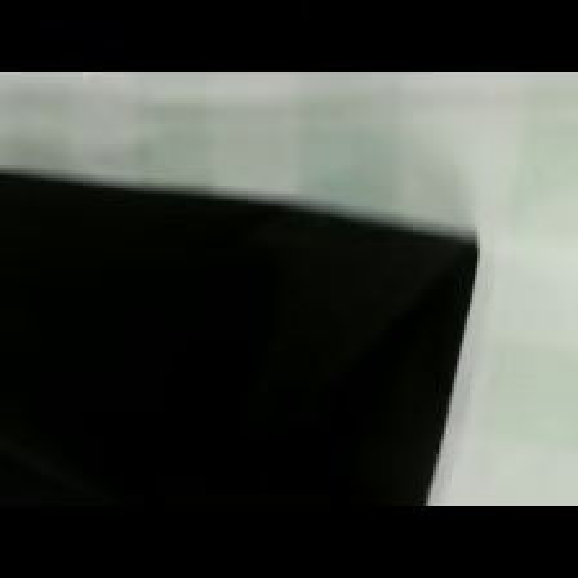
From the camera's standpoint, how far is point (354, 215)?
0.238m

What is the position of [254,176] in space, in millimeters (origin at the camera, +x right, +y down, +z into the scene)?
(1, -62, 254)

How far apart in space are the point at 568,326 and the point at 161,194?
17.7 cm

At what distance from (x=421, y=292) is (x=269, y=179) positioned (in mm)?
79

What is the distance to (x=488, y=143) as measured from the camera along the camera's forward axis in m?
0.209

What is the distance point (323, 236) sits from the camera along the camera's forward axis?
24.4 centimetres

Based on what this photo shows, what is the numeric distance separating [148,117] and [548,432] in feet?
0.701

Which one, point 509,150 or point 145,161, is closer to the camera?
point 509,150

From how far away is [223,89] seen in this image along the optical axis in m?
0.248

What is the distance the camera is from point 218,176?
0.858ft

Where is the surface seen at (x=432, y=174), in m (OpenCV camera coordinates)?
(0.067, -0.055, 0.220)

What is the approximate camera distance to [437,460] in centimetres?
25.0

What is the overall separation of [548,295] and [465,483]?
0.287 ft

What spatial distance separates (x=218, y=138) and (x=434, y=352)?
128 mm

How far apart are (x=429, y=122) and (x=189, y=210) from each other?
4.24 inches

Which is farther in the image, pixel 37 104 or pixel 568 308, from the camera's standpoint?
pixel 37 104

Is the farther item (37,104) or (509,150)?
(37,104)

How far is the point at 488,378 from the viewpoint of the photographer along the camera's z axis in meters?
0.232

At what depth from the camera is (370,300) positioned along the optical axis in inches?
9.36

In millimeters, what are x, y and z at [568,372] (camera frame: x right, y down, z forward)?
(117, 19, 218)

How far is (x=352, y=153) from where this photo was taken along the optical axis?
23.2 cm
